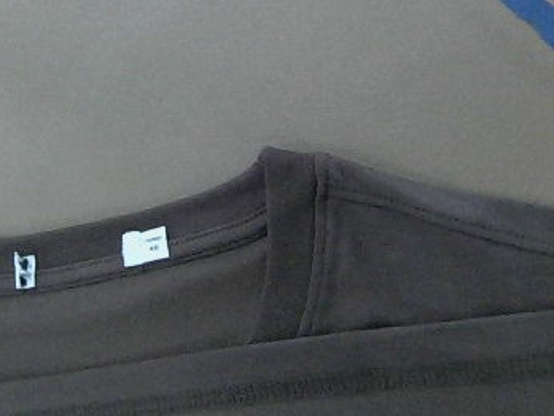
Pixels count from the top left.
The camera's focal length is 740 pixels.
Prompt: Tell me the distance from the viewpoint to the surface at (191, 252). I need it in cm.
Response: 28.2 centimeters

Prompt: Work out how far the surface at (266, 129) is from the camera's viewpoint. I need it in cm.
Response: 27.4 centimeters

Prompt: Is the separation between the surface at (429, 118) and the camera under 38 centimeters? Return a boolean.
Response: true

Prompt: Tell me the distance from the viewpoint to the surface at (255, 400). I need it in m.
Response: 0.279 meters

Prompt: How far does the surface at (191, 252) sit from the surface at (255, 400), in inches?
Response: 2.4 inches

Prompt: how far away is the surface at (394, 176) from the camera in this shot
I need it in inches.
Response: 10.4 inches

